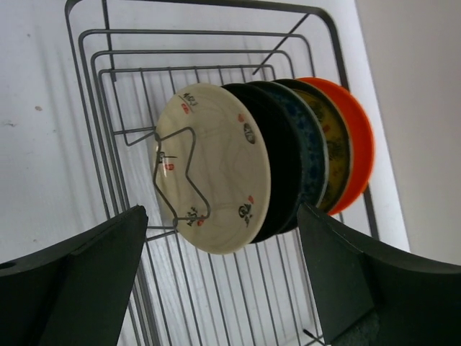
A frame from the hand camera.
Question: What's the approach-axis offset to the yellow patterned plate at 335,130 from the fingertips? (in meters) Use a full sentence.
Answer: Depth-wise, along the approach, the yellow patterned plate at 335,130 lies in front of the fingers by 0.115 meters.

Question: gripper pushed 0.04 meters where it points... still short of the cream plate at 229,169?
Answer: yep

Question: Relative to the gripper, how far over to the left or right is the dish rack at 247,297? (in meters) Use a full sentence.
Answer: Compared with the fingertips, the dish rack at 247,297 sits off to the side by 0.025 meters to the right.

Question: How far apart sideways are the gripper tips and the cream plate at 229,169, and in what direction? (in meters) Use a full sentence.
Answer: The horizontal offset in the image from the tool tip to the cream plate at 229,169 is 0.004 meters to the right.

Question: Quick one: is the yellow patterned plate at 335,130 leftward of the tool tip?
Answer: nope

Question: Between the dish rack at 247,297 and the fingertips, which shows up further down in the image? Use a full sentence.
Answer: The dish rack at 247,297 is further down in the image.

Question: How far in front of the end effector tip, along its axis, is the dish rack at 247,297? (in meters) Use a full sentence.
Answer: Along the tool axis, the dish rack at 247,297 sits beyond the tool tip by 0.029 meters.

